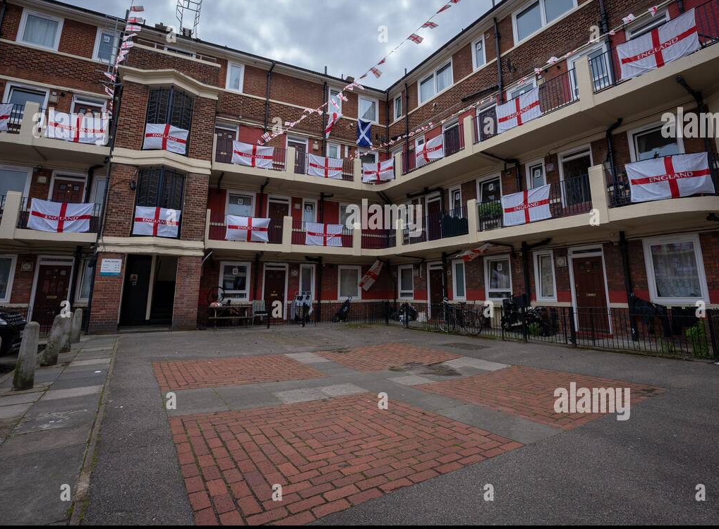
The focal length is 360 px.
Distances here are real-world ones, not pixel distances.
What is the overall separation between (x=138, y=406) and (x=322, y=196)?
16.0 metres

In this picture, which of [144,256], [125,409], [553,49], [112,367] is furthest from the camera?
[144,256]

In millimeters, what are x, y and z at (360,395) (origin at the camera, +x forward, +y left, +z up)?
(5694, -50, -2014)

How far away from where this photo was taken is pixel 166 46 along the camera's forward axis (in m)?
18.1

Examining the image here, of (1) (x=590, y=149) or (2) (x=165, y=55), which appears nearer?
(1) (x=590, y=149)

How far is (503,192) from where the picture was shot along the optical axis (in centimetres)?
1448

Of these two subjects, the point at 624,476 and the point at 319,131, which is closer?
the point at 624,476

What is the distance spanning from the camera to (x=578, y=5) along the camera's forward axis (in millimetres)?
12522

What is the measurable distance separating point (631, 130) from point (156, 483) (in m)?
14.0

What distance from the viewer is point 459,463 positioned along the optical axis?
3.32 metres

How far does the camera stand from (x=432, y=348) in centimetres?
1039

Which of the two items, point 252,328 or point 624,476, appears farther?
point 252,328

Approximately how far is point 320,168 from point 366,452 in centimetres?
1614

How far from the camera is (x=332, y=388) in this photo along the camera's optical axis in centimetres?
612

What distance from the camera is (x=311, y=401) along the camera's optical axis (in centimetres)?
535

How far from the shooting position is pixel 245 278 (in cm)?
1829

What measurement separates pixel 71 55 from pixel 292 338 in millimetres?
16122

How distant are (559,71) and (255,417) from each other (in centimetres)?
1506

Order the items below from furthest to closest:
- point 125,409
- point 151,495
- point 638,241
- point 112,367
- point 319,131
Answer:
point 319,131, point 638,241, point 112,367, point 125,409, point 151,495

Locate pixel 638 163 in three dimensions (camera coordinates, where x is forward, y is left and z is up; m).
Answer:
(9.29, -7.64, 2.75)

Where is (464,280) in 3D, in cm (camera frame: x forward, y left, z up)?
(1637, -489, -71)

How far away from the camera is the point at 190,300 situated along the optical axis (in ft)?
48.5

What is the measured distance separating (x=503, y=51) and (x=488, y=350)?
517 inches
